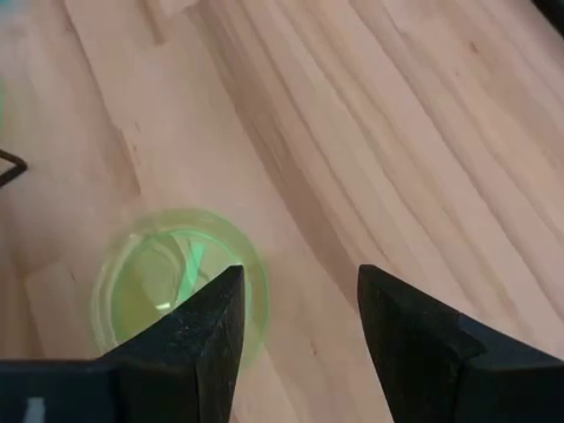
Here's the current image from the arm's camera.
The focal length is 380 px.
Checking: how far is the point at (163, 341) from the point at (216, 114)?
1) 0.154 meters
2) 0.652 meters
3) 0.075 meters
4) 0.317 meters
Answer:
4) 0.317 meters
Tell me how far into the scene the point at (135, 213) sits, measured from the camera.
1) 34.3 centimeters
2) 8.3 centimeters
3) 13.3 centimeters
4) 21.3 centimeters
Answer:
1) 34.3 centimeters
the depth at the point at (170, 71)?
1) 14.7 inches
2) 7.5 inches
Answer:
1) 14.7 inches
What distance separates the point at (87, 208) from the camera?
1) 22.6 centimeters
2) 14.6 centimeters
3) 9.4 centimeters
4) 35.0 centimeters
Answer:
4) 35.0 centimeters
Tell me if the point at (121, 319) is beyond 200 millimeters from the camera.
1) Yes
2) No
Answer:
1) Yes
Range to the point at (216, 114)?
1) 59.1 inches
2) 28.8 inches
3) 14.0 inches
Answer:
3) 14.0 inches
